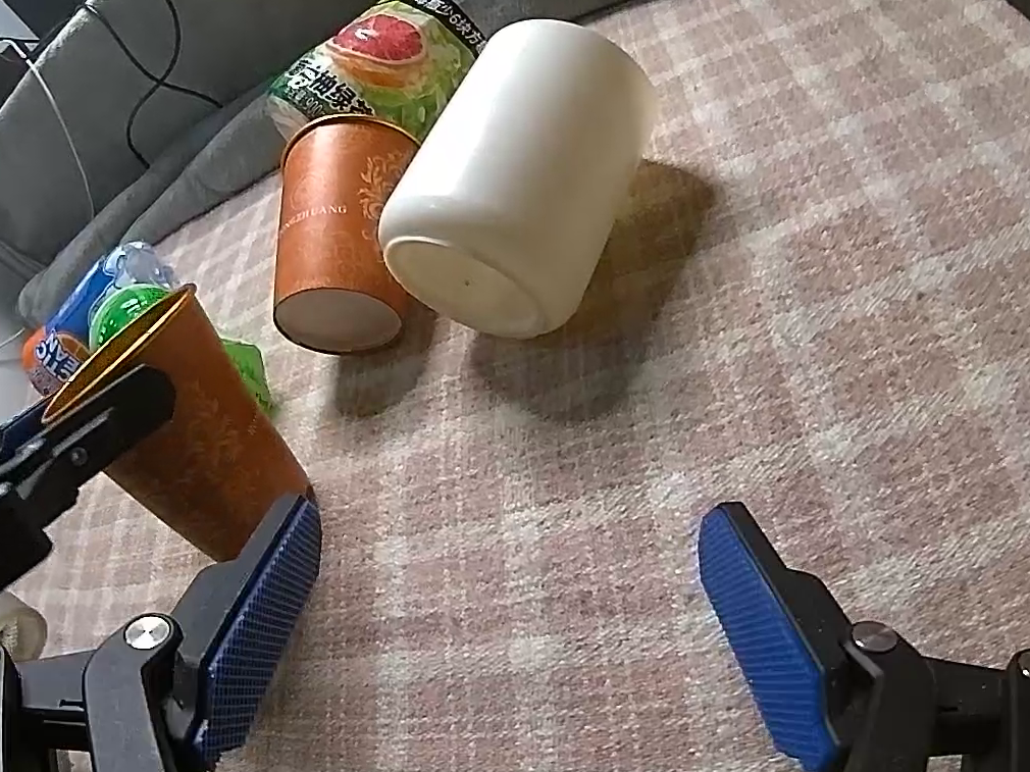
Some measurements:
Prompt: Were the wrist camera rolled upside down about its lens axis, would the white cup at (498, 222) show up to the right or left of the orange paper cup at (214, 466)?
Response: Left.

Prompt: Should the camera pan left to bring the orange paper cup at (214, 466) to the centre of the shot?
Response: Yes.

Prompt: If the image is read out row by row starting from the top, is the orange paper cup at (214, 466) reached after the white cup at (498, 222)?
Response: Yes.

